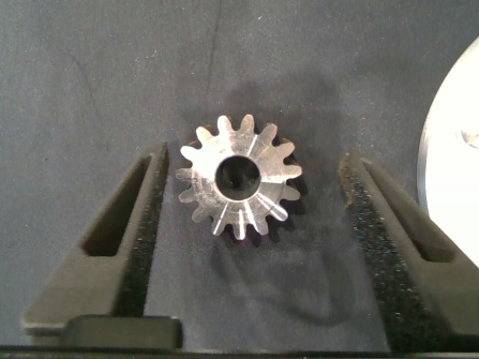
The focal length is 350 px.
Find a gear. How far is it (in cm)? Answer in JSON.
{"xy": [238, 176], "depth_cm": 13.1}
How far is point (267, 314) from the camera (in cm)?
14.9
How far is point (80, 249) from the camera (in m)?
0.078
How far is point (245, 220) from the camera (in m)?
0.116
